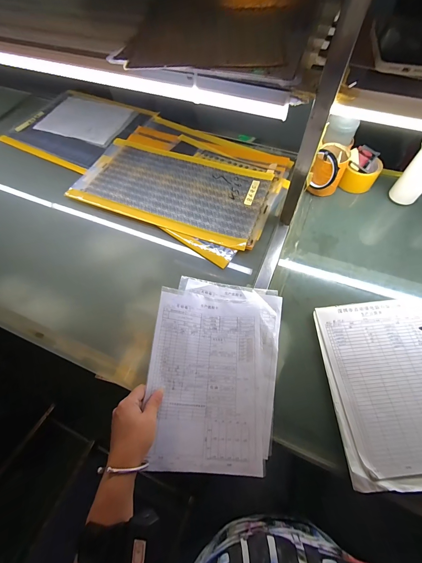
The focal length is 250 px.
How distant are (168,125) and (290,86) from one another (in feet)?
1.889

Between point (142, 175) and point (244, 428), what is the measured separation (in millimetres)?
692

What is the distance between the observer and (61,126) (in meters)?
0.901

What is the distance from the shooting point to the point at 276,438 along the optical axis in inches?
16.96

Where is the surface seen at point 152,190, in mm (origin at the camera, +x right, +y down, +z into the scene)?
(-165, -258, 707)

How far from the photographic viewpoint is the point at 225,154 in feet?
2.537

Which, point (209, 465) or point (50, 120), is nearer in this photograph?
point (209, 465)

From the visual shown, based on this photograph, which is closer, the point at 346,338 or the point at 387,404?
the point at 387,404

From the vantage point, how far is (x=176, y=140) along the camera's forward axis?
810mm

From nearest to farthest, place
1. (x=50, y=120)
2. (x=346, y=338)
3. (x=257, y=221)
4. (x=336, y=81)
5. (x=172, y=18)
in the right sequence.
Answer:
(x=336, y=81), (x=346, y=338), (x=257, y=221), (x=50, y=120), (x=172, y=18)

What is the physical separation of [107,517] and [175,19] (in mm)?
1907

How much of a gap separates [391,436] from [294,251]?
0.402 meters

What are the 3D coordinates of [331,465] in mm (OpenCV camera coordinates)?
(198, 300, 410)

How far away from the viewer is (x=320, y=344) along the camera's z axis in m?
0.498

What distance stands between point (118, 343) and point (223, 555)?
0.400 metres

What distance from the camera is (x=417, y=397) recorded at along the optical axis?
441 mm

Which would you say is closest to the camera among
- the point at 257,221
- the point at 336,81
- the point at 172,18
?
the point at 336,81

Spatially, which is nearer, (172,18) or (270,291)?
(270,291)

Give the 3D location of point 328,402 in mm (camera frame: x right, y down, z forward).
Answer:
(212, 218, 453)

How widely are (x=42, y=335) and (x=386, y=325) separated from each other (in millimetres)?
709

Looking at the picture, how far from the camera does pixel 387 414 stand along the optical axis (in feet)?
1.414

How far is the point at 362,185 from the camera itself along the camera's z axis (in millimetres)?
688

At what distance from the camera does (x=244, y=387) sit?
46.1cm
